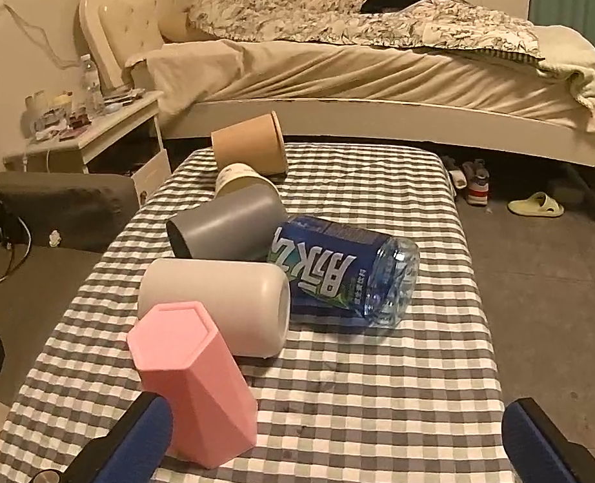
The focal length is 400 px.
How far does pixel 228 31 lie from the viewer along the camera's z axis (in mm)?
1443

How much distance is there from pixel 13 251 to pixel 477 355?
1032mm

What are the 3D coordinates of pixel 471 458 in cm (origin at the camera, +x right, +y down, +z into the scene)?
(11.0, 13.8, 21.0)

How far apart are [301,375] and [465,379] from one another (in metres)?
0.122

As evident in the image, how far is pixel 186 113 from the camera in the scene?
4.700 ft

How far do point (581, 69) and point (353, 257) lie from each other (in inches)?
50.47

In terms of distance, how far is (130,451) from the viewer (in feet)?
0.262

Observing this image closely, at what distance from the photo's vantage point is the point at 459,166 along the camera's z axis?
1467 mm

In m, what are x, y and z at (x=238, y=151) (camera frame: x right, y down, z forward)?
(-0.075, -0.114, 0.492)

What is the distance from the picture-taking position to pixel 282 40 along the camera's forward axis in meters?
1.328

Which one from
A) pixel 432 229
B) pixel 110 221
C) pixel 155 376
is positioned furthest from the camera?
pixel 110 221

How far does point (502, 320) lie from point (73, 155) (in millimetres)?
1272

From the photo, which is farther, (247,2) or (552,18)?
(552,18)

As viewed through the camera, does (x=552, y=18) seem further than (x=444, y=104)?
Yes

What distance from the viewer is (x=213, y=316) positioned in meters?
0.263

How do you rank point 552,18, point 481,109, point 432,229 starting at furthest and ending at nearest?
point 552,18, point 481,109, point 432,229

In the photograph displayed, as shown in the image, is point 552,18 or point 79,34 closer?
point 79,34

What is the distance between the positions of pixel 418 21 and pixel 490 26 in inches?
13.06

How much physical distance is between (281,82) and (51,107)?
2.640 feet

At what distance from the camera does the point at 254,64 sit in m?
1.312

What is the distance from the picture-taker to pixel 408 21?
121.6 centimetres

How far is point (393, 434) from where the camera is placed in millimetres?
231

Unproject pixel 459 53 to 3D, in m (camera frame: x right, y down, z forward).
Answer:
(0.516, -0.639, 1.140)
